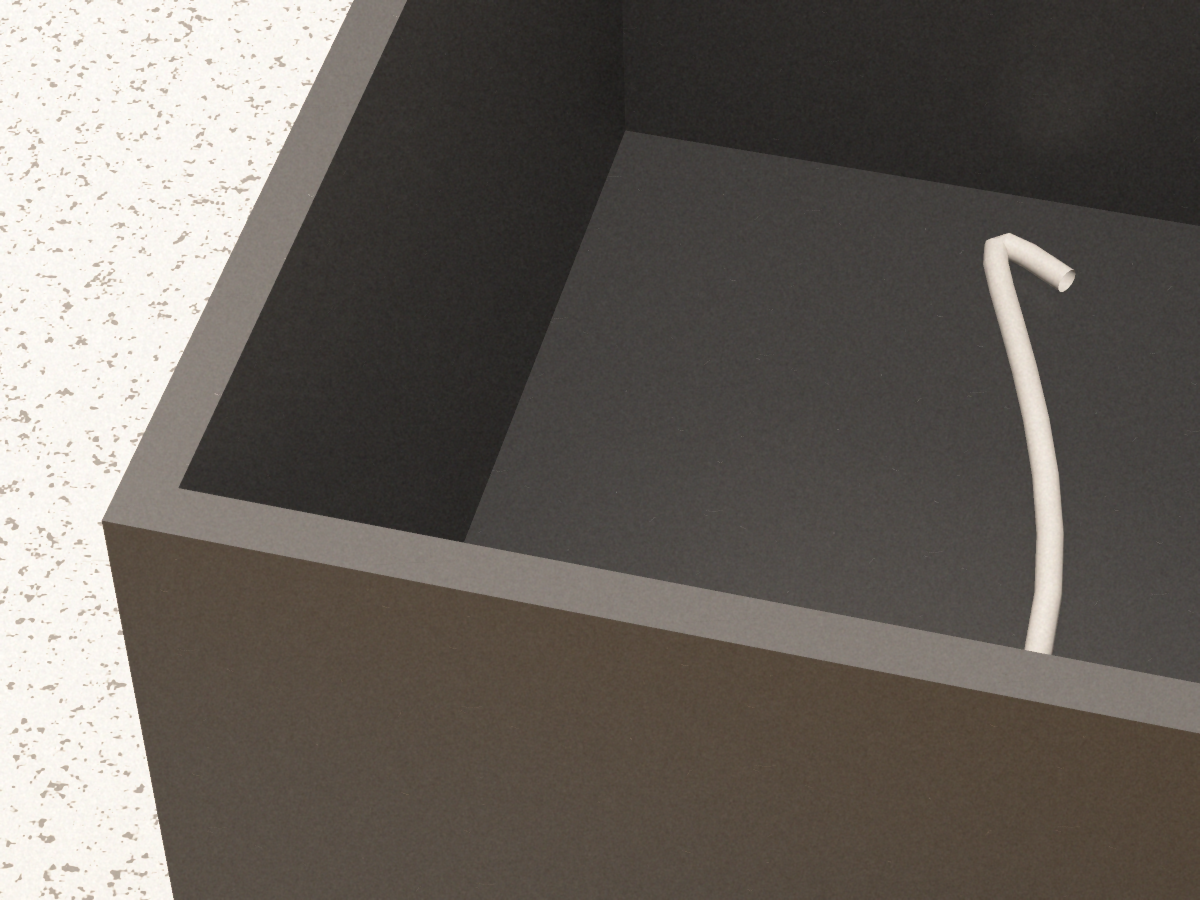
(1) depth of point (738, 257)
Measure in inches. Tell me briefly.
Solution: Around 34.4 inches.
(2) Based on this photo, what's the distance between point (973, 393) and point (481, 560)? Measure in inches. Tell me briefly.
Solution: 10.9 inches
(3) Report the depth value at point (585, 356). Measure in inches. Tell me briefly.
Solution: Depth: 33.6 inches.
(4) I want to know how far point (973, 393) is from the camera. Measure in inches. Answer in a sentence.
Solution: I'd say 33.1 inches.
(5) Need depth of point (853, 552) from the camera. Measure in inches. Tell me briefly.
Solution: Approximately 31.9 inches.
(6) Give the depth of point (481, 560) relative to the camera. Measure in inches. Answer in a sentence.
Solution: Point (481, 560) sits about 23.2 inches away.
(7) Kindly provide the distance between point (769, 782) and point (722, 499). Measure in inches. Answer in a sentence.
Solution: My estimate is 8.8 inches.
